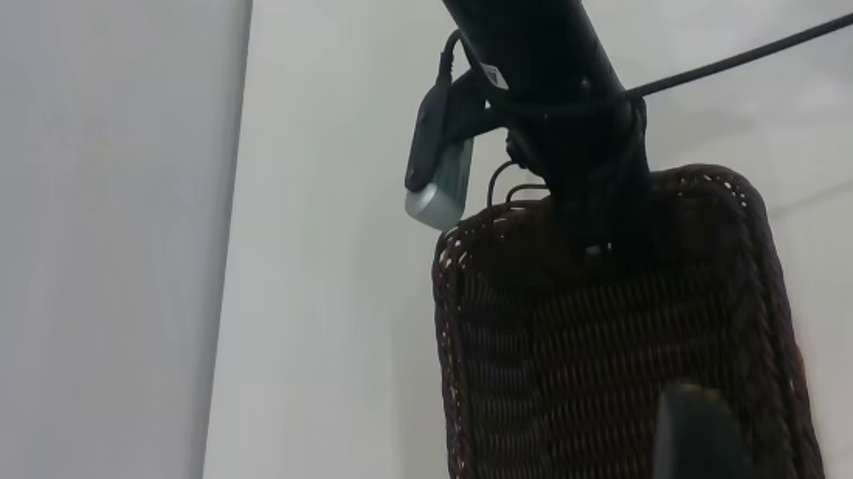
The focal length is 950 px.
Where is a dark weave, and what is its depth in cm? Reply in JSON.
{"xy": [559, 346], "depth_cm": 65.1}
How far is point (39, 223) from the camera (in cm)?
64.0
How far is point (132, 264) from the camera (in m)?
0.724
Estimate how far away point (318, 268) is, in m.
0.780
